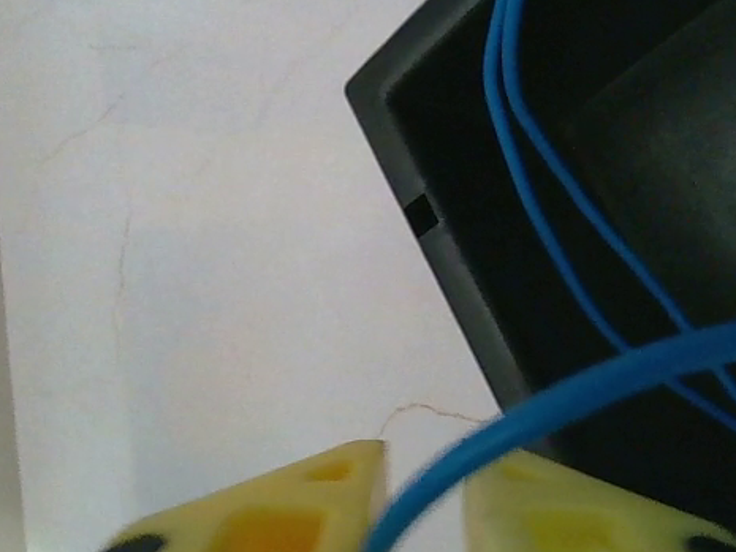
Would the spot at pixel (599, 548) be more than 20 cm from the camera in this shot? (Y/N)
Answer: N
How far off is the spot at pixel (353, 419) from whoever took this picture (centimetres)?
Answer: 26 cm
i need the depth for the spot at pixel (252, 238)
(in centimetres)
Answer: 29 cm
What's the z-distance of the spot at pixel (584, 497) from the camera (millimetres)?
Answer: 72 mm
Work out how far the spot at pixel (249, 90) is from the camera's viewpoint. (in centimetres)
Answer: 28 cm
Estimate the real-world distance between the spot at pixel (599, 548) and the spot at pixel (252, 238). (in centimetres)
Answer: 23 cm
